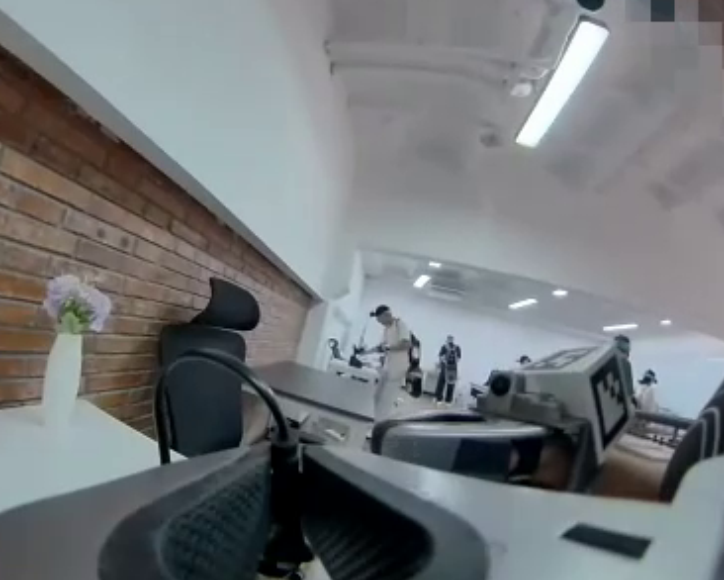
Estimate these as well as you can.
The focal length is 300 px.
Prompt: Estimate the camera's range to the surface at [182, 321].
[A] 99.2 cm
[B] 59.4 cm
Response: [A] 99.2 cm

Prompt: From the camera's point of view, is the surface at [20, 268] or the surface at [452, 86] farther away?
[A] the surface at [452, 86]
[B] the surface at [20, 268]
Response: [A] the surface at [452, 86]

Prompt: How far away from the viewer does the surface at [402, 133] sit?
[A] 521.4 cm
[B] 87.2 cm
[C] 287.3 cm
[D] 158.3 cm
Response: [C] 287.3 cm

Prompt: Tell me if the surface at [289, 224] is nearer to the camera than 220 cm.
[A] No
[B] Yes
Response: [B] Yes

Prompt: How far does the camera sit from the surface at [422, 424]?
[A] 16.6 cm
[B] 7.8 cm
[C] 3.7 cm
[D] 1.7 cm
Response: [A] 16.6 cm

